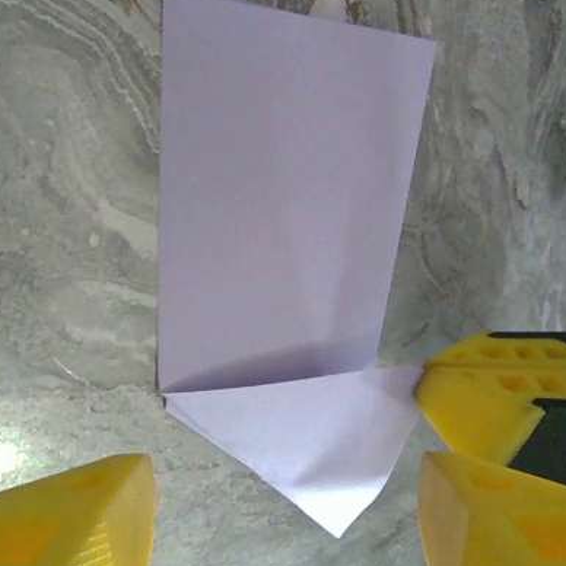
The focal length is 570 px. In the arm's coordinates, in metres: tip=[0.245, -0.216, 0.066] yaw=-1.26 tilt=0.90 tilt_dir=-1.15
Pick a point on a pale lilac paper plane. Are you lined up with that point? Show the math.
Pale lilac paper plane: pixel (293, 110)
Going straight down, the gripper lands at: (92, 377)
Offset right in the image: about 0.068 m
Offset up in the image: about 0.052 m
Image right, in the arm's axes = (cos(yaw), sin(yaw)) = (cos(-1.26), sin(-1.26)) = (0.306, -0.952)
Image up, in the arm's axes = (-sin(yaw), cos(yaw)) = (0.952, 0.306)
Move = offset right * image right + offset up * image up = 0.068 * (0.306, -0.952) + 0.052 * (0.952, 0.306) = (0.070, -0.049) m
Target = tip + move = (0.245, -0.216) + (0.070, -0.049) = (0.315, -0.265) m
Length of the move = sqrt(0.070^2 + (-0.049)^2) = 0.085 m
Lined up (within 0.02 m)? 0.085 >= 0.02, so no
